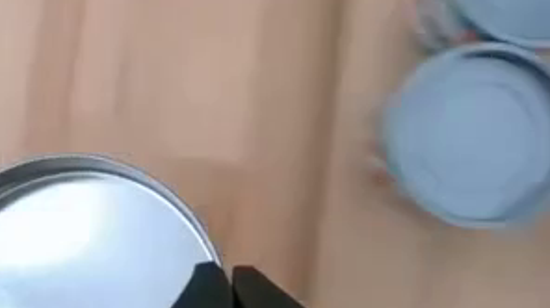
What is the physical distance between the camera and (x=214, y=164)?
318 millimetres

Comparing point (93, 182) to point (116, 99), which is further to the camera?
point (116, 99)

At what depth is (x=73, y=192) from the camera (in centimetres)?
12.3

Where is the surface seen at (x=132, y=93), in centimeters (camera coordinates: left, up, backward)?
(7.6, 3.2, -31.9)

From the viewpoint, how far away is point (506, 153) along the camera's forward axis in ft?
0.75

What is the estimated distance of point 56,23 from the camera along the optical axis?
1.050 feet

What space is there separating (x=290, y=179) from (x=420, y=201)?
0.345 ft

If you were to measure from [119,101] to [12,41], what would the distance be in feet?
0.23

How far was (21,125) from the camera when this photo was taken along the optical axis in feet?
1.03

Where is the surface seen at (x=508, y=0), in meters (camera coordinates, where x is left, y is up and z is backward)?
(-0.081, 0.054, -0.233)

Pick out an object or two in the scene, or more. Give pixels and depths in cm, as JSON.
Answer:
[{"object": "silver-topped can", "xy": [51, 292], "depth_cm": 11.8}]

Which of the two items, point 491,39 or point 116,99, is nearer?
point 491,39

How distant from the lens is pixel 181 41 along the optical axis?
0.32 meters

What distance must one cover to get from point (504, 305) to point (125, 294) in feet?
0.69

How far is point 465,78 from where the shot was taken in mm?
230

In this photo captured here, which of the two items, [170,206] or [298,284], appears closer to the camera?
[170,206]

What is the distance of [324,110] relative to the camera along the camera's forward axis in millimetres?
323

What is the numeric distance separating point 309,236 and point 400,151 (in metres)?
0.11
